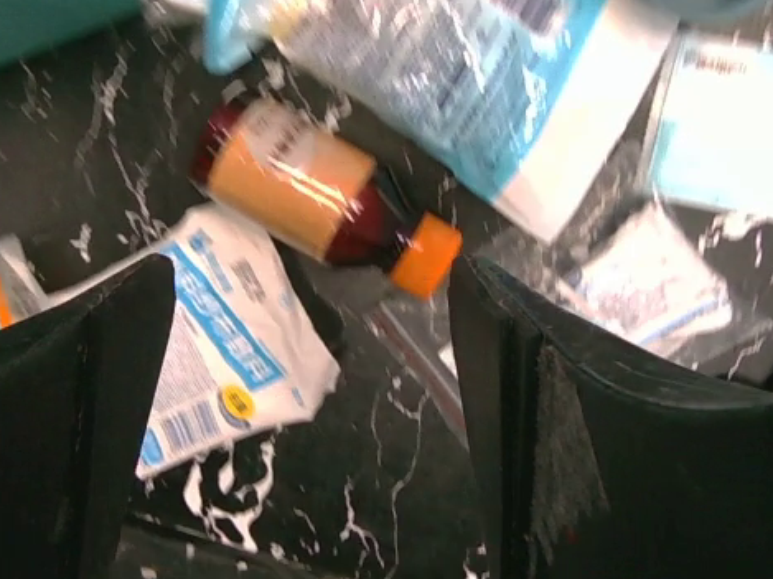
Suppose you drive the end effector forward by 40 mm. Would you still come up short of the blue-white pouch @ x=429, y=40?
yes
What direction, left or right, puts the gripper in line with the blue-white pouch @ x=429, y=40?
right
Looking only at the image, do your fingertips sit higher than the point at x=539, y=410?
yes
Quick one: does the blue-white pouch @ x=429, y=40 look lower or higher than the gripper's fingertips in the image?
higher
